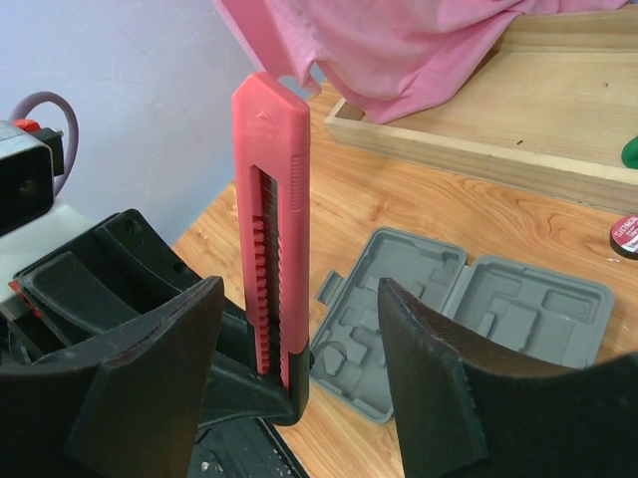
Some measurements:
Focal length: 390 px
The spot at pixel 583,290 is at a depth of 0.344 metres.
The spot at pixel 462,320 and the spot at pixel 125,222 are 0.316 metres apart.
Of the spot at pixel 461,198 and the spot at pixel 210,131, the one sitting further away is the spot at pixel 210,131.
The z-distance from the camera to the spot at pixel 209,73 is 0.685 metres.
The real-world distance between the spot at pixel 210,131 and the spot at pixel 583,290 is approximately 0.634 metres.
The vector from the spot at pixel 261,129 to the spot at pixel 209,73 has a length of 0.657 metres.
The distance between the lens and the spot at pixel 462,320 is 0.380 metres.
